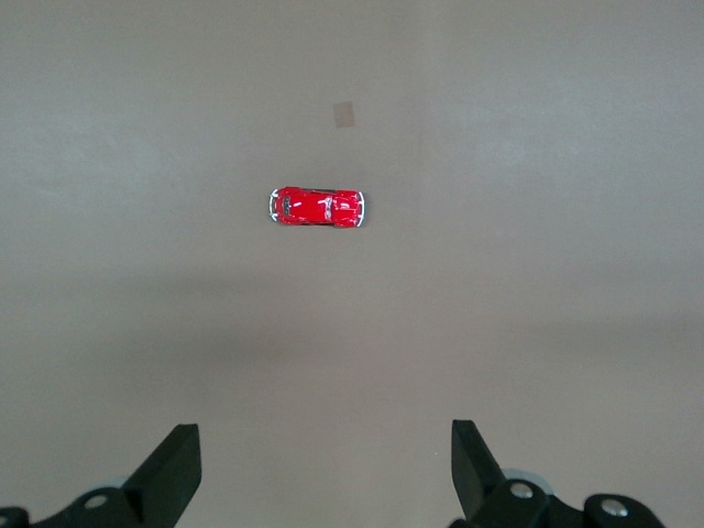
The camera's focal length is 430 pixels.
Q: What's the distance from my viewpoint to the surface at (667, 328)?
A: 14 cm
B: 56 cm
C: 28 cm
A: B
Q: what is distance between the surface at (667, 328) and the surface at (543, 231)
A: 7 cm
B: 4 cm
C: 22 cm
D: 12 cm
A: C
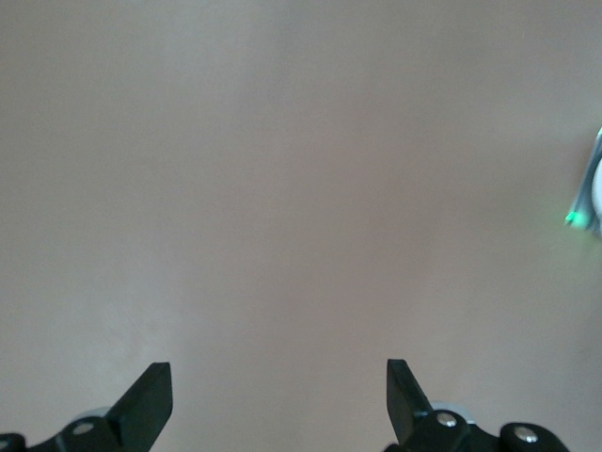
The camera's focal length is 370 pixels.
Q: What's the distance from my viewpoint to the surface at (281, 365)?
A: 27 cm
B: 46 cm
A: B
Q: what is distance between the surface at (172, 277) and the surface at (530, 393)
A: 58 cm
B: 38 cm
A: A
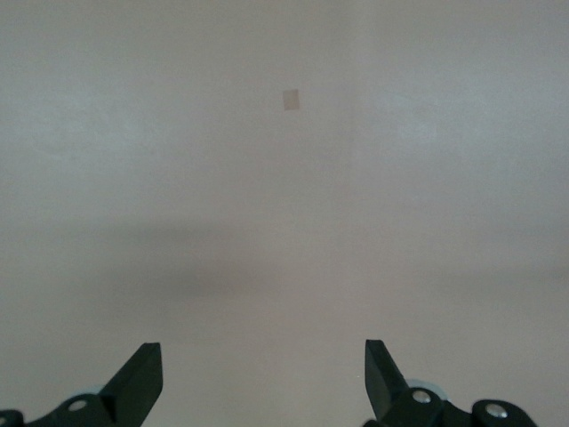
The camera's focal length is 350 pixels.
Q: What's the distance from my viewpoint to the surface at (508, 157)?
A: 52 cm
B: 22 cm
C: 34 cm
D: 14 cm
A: A
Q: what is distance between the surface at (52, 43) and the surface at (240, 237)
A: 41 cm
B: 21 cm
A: A
